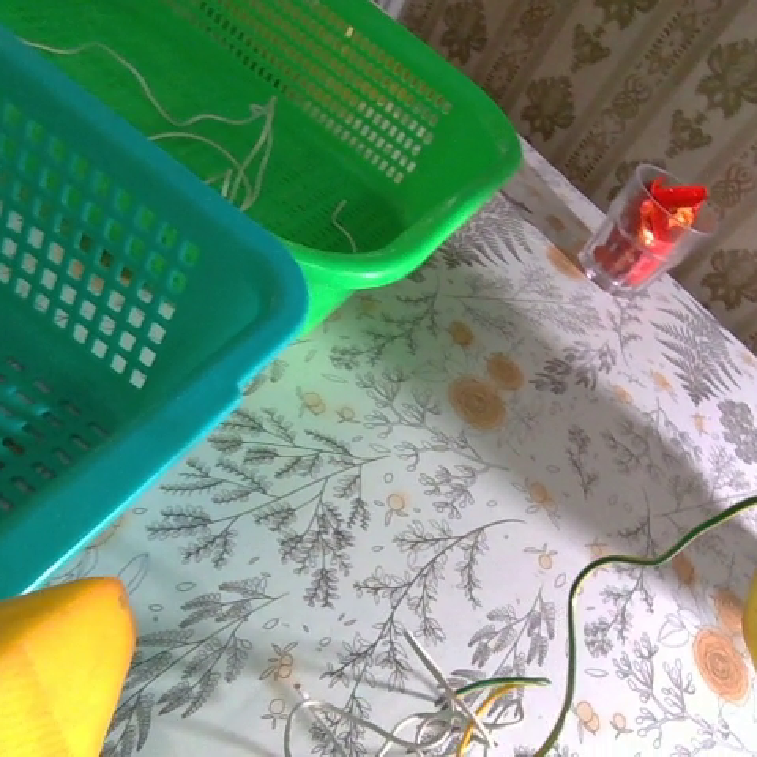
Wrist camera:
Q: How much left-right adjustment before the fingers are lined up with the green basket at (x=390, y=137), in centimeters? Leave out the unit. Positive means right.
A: -2.9
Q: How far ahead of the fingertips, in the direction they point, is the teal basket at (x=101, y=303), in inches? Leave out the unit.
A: 6.6
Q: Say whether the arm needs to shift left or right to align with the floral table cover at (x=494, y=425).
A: right
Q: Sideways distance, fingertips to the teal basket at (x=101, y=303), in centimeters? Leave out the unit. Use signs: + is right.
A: -13.4
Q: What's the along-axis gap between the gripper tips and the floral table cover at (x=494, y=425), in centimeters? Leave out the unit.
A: 25.7
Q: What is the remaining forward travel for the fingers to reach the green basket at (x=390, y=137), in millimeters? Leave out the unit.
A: 408
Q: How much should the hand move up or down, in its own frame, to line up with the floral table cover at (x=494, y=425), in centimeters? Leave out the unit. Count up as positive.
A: -11.7
